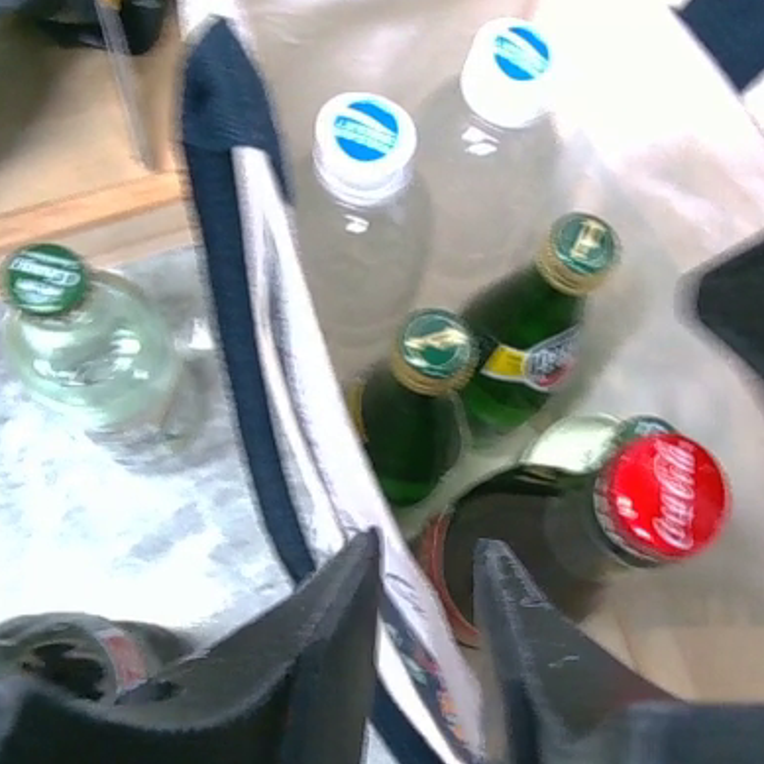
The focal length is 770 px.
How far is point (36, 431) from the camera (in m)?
0.408
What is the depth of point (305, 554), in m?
0.297
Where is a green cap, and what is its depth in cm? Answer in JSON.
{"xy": [44, 275], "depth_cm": 25.9}
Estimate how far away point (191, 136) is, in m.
0.190
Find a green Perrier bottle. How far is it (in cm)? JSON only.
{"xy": [403, 407], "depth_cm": 29.3}
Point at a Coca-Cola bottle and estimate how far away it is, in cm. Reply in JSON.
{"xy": [651, 507], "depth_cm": 15.8}
